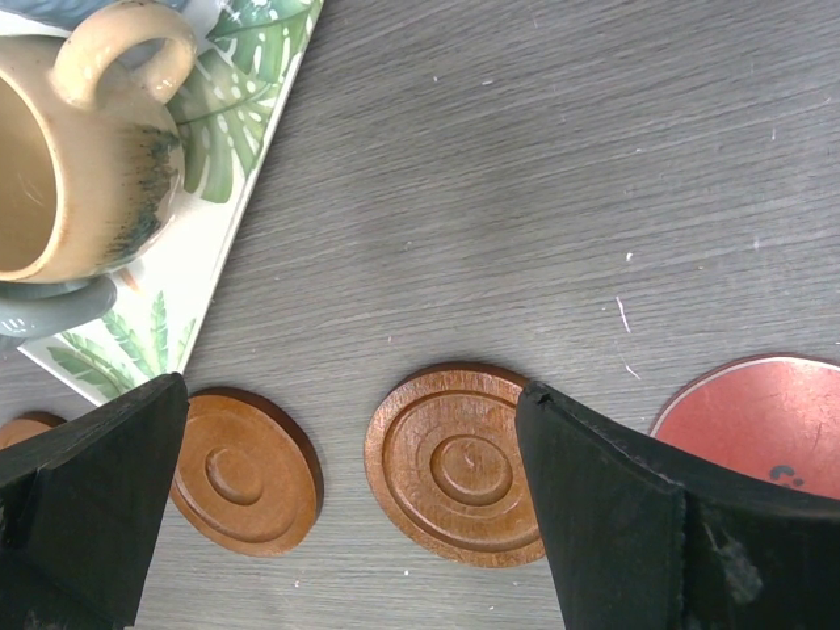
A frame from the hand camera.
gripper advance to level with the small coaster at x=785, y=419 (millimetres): 33
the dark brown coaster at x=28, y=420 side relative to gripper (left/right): left
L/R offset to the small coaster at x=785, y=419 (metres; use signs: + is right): +0.176
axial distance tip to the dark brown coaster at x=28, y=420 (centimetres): 11.7
